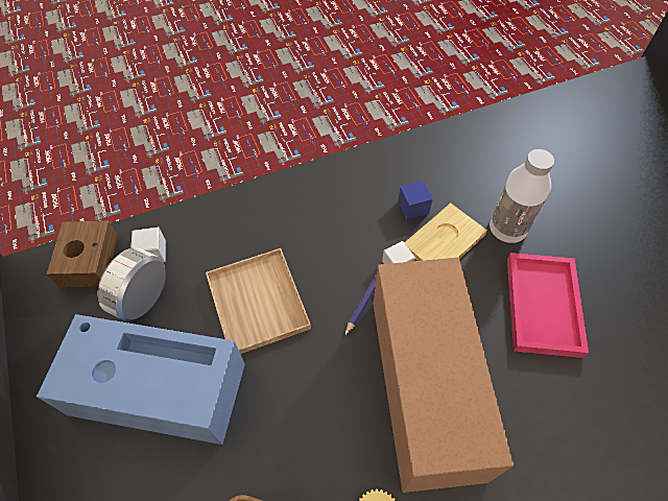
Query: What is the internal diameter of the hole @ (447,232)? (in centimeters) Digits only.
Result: 3.0
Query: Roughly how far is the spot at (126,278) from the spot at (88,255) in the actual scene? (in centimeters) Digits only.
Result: 11.0
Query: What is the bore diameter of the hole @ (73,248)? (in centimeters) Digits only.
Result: 2.6
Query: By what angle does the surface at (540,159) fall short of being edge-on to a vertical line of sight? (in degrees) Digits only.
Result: 90
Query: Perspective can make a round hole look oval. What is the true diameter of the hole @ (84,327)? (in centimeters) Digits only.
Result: 1.1
